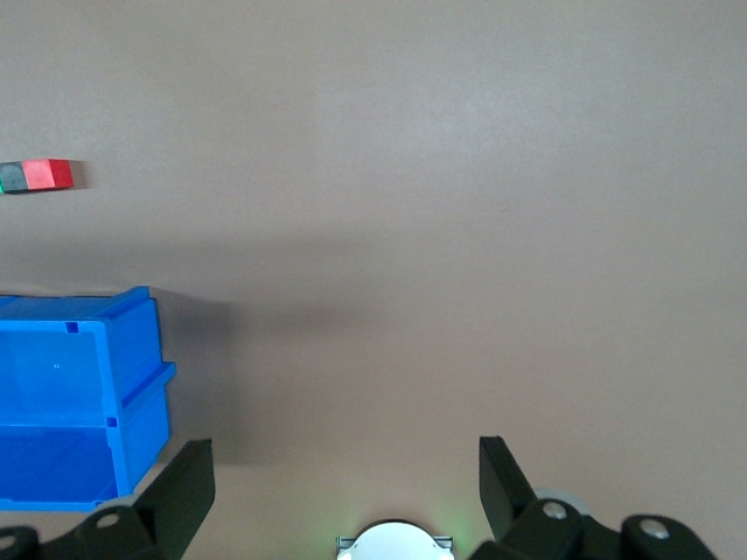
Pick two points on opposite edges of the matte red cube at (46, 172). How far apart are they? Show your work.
Real size ≈ 3.6 cm
Edge pixels: (46, 159), (48, 188)
Apparent size = √((48 − 46)² + (188 − 159)²) = 29 px
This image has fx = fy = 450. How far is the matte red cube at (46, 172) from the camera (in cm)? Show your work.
Distance = focal length × real size ÷ apparent size = 450 × 3.6 ÷ 29 = 55.9 cm
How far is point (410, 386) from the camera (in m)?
0.66
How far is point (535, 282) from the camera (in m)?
0.61
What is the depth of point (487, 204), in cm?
59.2
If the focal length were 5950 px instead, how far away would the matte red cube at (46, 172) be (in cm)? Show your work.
Distance = focal length × real size ÷ apparent size = 5950 × 3.6 ÷ 29 = 738.6 cm
